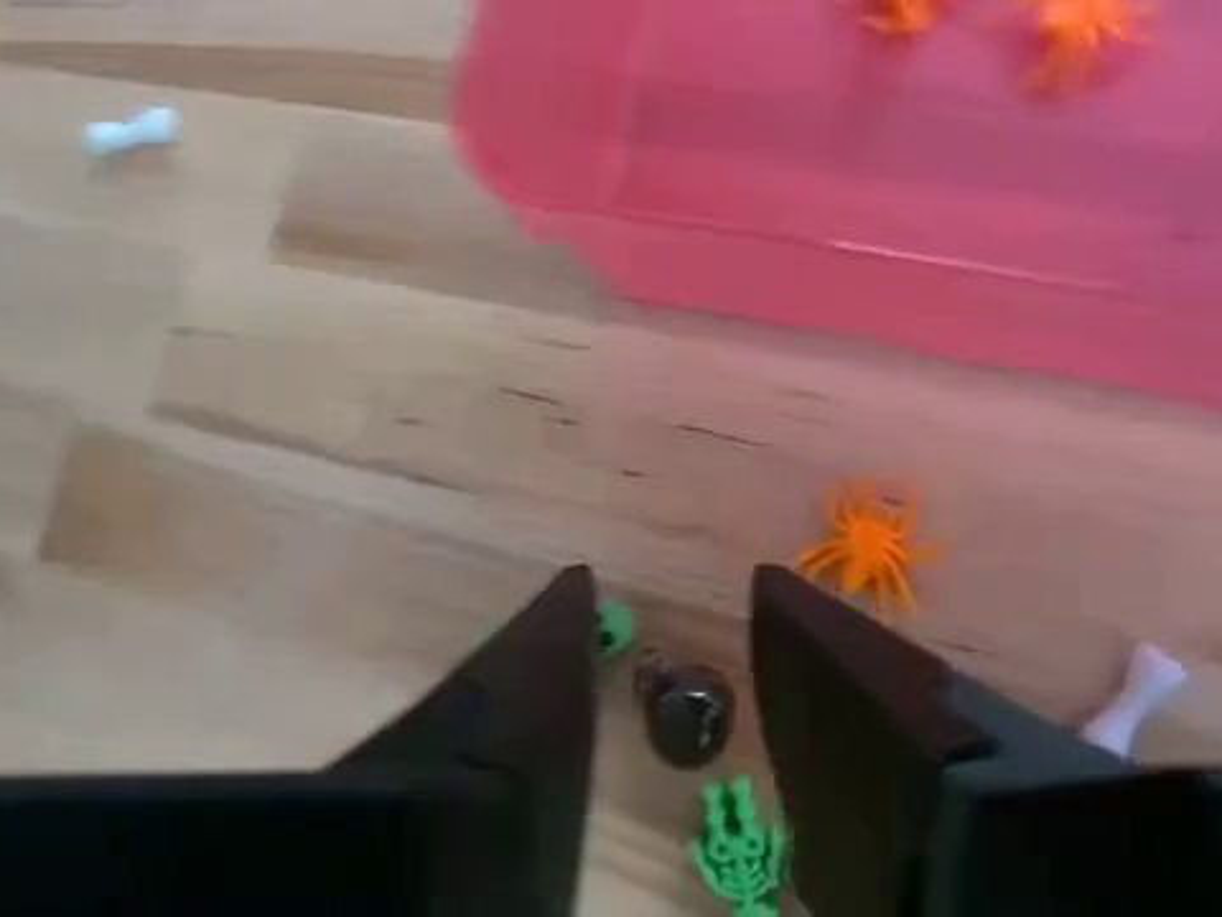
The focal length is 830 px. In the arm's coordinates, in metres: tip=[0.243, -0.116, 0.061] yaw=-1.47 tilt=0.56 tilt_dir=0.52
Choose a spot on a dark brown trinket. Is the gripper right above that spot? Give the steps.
Dark brown trinket: pixel (686, 714)
Spot straight below the gripper: (736, 590)
Error right in the image ≈ -0.011 m
Error up in the image ≈ -0.025 m
Image right, in the arm's axes = (cos(yaw), sin(yaw)) = (cos(-1.47), sin(-1.47)) = (0.101, -0.995)
Image up, in the arm's axes = (-sin(yaw), cos(yaw)) = (0.995, 0.101)
Move = error right × image right + error up × image up = -0.011 × (0.101, -0.995) + (-0.025) × (0.995, 0.101) = (-0.026, 0.008) m
Target = tip + move = (0.243, -0.116) + (-0.026, 0.008) = (0.217, -0.108) m
Distance to move = √((-0.026)² + 0.008²) = 0.027 m
Lined up (within 0.02 m)? 0.027 ≥ 0.02, so no
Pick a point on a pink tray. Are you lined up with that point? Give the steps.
Pink tray: pixel (999, 205)
Spot straight below the gripper: (736, 590)
Error right in the image ≈ 0.058 m
Error up in the image ≈ 0.082 m
Image right, in the arm's axes = (cos(yaw), sin(yaw)) = (cos(-1.47), sin(-1.47)) = (0.101, -0.995)
Image up, in the arm's axes = (-sin(yaw), cos(yaw)) = (0.995, 0.101)
Move = error right × image right + error up × image up = 0.058 × (0.101, -0.995) + 0.082 × (0.995, 0.101) = (0.087, -0.049) m
Target = tip + move = (0.243, -0.116) + (0.087, -0.049) = (0.330, -0.165) m
Distance to move = √(0.087² + (-0.049)²) = 0.100 m
Lined up (within 0.02 m)? 0.100 ≥ 0.02, so no
